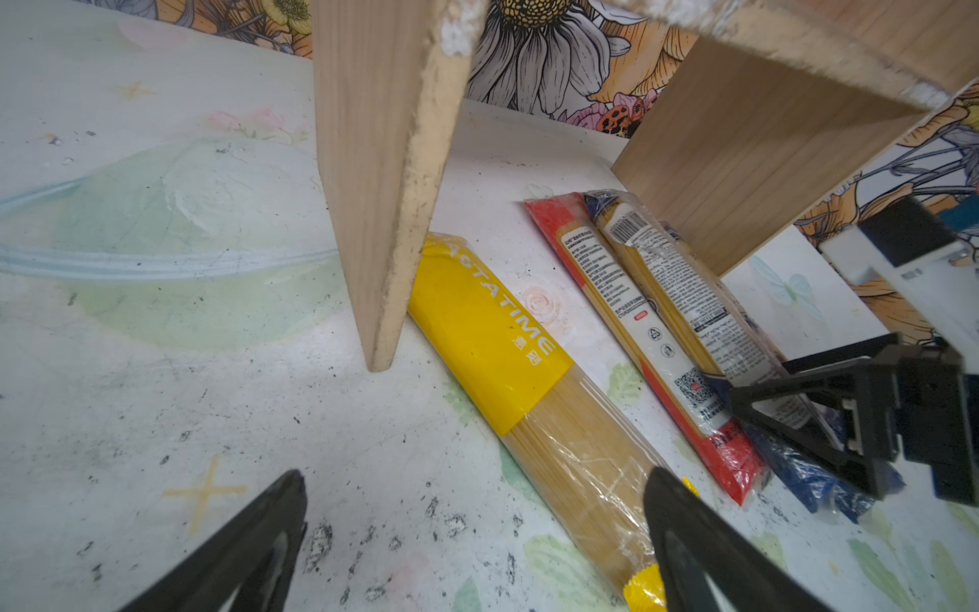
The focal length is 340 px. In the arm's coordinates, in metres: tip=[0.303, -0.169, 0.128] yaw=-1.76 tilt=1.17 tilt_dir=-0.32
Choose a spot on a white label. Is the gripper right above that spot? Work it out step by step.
White label: pixel (623, 298)
Where the gripper would land: (405, 543)
Error right in the image ≈ 0.163 m
Error up in the image ≈ 0.167 m
Image right, in the arm's axes = (cos(yaw), sin(yaw)) = (cos(-1.76), sin(-1.76)) = (-0.188, -0.982)
Image up, in the arm's axes = (-sin(yaw), cos(yaw)) = (0.982, -0.188)
Move = error right × image right + error up × image up = 0.163 × (-0.188, -0.982) + 0.167 × (0.982, -0.188) = (0.133, -0.191) m
Goal = tip + move = (0.303, -0.169) + (0.133, -0.191) = (0.436, -0.360) m
Length of the move = √(0.133² + (-0.191)²) = 0.233 m
Lined up (within 0.02 m)? 0.233 ≥ 0.02, so no
